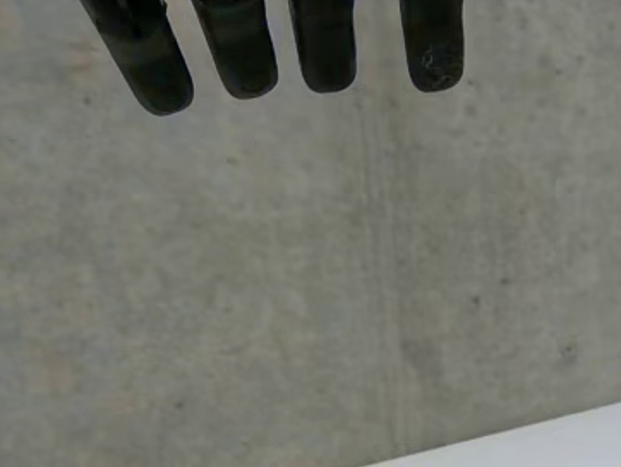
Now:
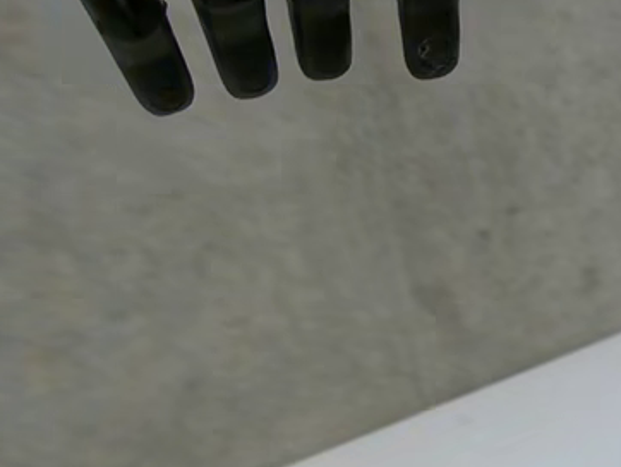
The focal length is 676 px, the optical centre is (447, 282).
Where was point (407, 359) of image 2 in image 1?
[386, 407]
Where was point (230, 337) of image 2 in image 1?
[225, 364]
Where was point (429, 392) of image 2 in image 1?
[402, 441]
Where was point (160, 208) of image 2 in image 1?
[180, 237]
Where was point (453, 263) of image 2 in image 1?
[443, 324]
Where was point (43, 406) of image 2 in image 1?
[41, 404]
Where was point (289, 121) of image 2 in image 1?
[311, 173]
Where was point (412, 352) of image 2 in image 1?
[391, 402]
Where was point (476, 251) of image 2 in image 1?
[465, 315]
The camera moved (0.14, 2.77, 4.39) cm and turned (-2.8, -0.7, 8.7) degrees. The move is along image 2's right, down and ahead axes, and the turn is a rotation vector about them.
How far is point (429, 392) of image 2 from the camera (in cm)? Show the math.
Match in image 1: (402, 441)
Lens distortion: small
Without the rotation = (402, 441) rotated by (2.8, 0.7, -8.7) degrees = (432, 411)
Disparity in y = 411 − 392 = 19 px
Pixels from centre = 411 − 282 = 129 px
Depth = (focal length × move down − pixels from centre × move ahead) ÷ disparity = (676 × 2.77 − 129 × 4.39) ÷ 19 = (1872.52 − 566.31) ÷ 19 = 1306.21 ÷ 19 = 68.7 cm
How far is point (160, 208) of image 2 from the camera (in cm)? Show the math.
Match in image 1: (180, 237)
Lens distortion: small
Without the rotation = (180, 237) rotated by (2.8, 0.7, -8.7) degrees = (182, 244)
Disparity in y = 244 − 208 = 36 px
Pixels from centre = 244 − 282 = -38 px
Depth = (focal length × move down − pixels from centre × move ahead) ÷ disparity = (676 × 2.77 − (-38) × 4.39) ÷ 36 = (1872.52 − (-166.82)) ÷ 36 = 2039.34 ÷ 36 = 56.6 cm
